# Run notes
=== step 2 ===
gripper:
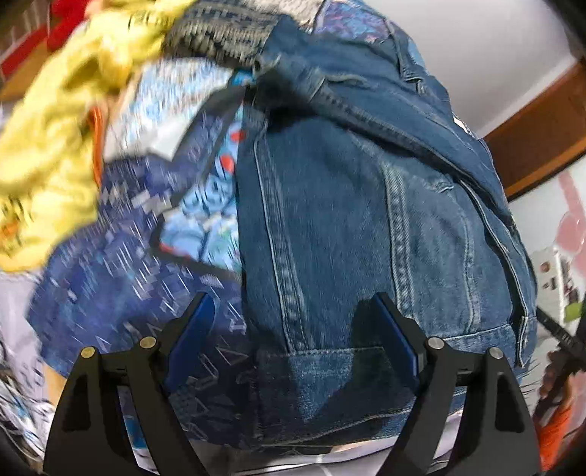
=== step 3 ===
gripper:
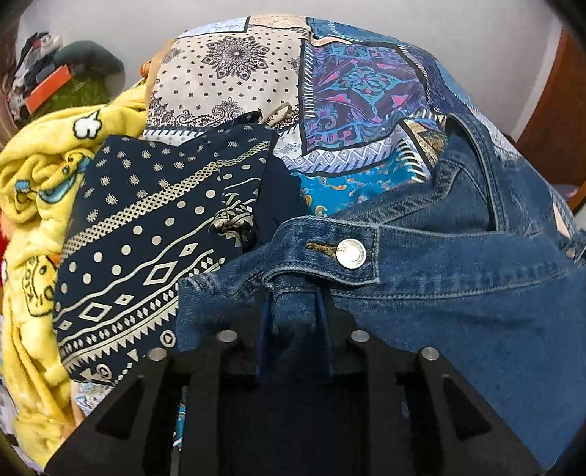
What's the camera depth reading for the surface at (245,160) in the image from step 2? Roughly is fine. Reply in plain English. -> About 18 cm from the camera.
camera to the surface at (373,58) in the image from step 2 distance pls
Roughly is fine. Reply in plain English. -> The camera is 27 cm from the surface at (373,58) in the image from step 2.
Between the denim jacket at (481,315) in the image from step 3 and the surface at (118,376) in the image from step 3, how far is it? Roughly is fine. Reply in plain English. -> Roughly 23 cm.
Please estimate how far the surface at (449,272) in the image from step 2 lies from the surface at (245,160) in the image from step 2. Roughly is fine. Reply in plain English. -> That's roughly 18 cm.
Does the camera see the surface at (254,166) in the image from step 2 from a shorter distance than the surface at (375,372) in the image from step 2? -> no
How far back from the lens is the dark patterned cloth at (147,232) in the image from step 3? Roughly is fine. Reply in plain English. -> About 15 cm from the camera.
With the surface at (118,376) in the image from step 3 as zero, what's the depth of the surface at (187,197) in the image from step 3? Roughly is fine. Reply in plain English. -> Something like 8 cm.
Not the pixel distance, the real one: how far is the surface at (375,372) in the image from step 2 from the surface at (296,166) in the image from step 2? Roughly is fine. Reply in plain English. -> About 14 cm apart.
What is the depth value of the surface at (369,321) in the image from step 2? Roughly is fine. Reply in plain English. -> Estimated at 11 cm.
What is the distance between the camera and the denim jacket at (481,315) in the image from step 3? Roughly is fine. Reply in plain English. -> Roughly 10 cm from the viewpoint.
